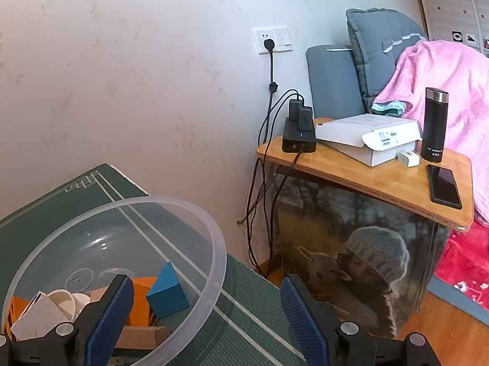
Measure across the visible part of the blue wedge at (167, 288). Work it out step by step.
True span ≈ 2.7 cm
Edge pixels: (145, 298), (180, 283)
Span in pixels = √((180 − 145)² + (298 − 283)²) = 38 px
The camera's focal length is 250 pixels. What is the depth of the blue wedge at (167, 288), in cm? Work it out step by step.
Depth = focal length × true span / span in pixels = 250 × 2.7 / 38 = 17.8 cm
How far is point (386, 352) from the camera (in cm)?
5.9
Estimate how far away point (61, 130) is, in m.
0.48
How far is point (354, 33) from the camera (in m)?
0.62
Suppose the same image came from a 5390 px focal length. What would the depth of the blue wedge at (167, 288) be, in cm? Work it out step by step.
Depth = focal length × true span / span in pixels = 5390 × 2.7 / 38 = 383.0 cm
